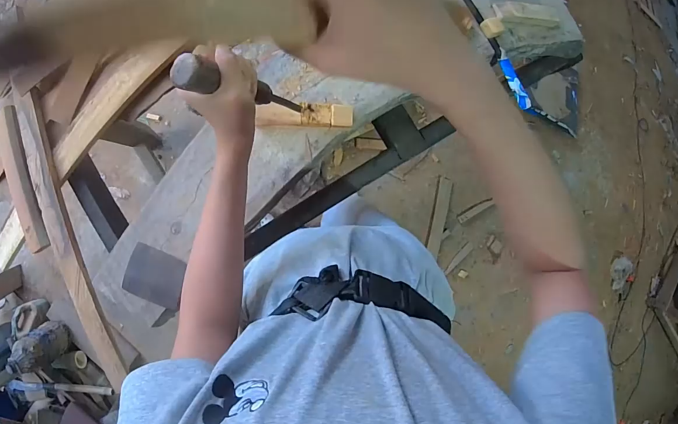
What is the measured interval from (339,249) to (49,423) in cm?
151.7

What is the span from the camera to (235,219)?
34.2 cm

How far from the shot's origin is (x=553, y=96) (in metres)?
1.384

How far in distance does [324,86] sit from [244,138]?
23.1 cm

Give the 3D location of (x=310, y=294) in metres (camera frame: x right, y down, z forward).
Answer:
(-0.027, 0.080, 0.341)

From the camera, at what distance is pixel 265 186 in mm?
513

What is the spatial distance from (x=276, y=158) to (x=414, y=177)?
0.874m

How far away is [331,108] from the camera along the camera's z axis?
19.42 inches

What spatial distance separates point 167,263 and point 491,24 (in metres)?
0.664

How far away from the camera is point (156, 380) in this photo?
0.253 m

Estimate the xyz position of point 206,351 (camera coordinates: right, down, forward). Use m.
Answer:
(-0.121, 0.129, 0.299)

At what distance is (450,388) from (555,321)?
0.305 feet

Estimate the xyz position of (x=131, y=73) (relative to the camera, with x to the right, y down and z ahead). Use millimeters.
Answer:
(-344, -254, 519)

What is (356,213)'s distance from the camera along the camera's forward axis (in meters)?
0.705

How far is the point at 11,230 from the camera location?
19.73 inches

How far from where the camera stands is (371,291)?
344 millimetres

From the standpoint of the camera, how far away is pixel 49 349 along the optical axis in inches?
35.37

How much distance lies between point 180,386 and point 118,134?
0.998 metres
